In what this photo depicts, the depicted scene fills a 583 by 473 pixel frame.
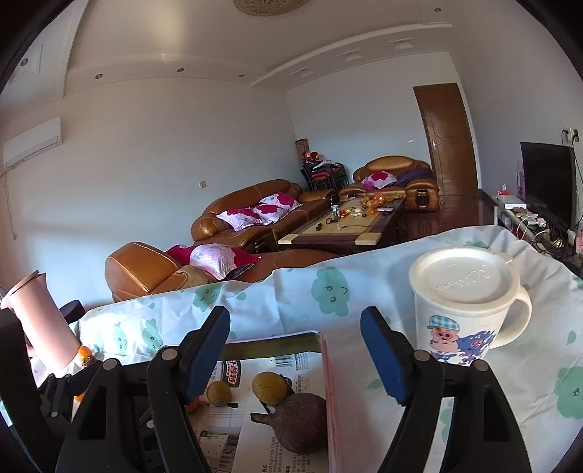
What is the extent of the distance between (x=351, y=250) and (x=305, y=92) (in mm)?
4036

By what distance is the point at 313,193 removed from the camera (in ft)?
11.688

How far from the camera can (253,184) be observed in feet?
11.181

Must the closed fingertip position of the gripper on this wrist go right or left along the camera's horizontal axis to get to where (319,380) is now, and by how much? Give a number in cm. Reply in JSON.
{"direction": "right", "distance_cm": 2.4}

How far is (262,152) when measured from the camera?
11.698 feet

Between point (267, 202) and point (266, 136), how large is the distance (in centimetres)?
157.0

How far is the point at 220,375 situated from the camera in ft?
0.721

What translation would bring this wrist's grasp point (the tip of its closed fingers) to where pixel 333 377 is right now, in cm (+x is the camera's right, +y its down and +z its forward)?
(3.8, 8.9, 6.4)

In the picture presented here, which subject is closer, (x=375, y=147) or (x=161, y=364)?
(x=161, y=364)

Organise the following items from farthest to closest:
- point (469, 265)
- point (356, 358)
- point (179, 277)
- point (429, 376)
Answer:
1. point (179, 277)
2. point (356, 358)
3. point (469, 265)
4. point (429, 376)

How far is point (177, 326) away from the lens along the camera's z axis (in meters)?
0.282

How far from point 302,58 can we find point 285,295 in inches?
156.51

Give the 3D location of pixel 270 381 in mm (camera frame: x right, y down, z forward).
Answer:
(-17, 99, 148)

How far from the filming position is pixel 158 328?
0.286 m

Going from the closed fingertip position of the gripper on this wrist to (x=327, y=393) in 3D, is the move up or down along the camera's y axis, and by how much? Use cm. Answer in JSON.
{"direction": "down", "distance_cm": 6.4}

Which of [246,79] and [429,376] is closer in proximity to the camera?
[429,376]

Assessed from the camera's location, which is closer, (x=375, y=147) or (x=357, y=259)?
(x=357, y=259)

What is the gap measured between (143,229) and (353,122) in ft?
12.737

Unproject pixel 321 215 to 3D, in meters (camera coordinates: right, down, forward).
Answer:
(0.262, -0.334, 2.125)

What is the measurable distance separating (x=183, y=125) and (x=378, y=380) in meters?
3.222

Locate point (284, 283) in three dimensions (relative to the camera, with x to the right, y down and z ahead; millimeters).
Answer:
(-12, 42, 285)

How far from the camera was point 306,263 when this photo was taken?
1.392 metres

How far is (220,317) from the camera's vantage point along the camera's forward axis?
0.326 feet

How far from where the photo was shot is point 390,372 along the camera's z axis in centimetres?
7.2

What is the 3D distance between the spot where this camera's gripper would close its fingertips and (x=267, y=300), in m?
0.149

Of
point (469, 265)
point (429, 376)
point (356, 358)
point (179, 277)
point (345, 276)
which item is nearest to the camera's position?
point (429, 376)

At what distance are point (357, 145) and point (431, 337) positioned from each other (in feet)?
14.237
